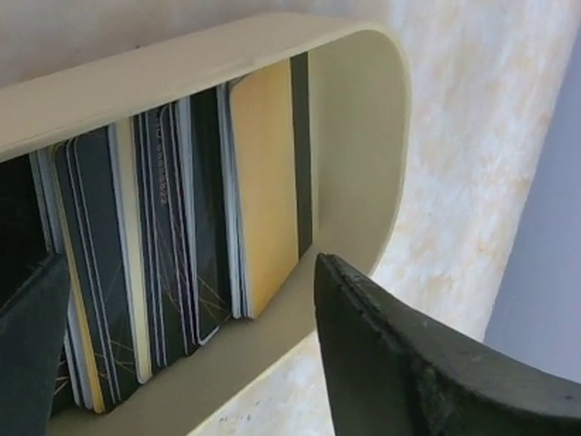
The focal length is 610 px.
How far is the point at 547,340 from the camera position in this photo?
2.038ft

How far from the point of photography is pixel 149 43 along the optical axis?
171 mm

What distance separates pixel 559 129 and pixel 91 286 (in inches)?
21.28

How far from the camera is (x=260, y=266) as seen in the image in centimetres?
20.3

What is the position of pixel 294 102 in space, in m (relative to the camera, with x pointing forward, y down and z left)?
(0.198, -0.037, -0.001)

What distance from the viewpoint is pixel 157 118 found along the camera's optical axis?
0.151 m

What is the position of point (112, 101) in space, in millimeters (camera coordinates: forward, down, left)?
(120, -24, 36)

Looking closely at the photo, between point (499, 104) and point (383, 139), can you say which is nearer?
point (383, 139)

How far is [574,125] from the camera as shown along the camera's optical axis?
591mm

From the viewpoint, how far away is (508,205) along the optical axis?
19.88 inches

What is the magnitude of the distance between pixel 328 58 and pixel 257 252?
0.069 metres

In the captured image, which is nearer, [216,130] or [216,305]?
[216,130]

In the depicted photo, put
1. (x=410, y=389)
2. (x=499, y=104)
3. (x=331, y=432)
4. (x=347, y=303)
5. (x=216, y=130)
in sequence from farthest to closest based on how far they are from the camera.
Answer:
(x=499, y=104) > (x=331, y=432) > (x=216, y=130) > (x=347, y=303) > (x=410, y=389)

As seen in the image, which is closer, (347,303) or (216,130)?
(347,303)

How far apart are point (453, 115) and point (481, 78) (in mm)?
36

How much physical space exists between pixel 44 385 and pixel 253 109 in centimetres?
9.7

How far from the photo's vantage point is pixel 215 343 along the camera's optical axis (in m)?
0.201

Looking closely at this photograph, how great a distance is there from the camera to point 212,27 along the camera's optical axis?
19.0 centimetres

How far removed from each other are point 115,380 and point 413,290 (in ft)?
0.871

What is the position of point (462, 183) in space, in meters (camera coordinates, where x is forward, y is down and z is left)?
(0.411, -0.023, -0.108)

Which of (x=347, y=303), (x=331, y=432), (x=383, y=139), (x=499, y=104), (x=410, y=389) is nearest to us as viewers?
(x=410, y=389)

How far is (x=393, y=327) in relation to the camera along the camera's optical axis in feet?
0.330

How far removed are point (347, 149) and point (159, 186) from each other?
0.292 feet
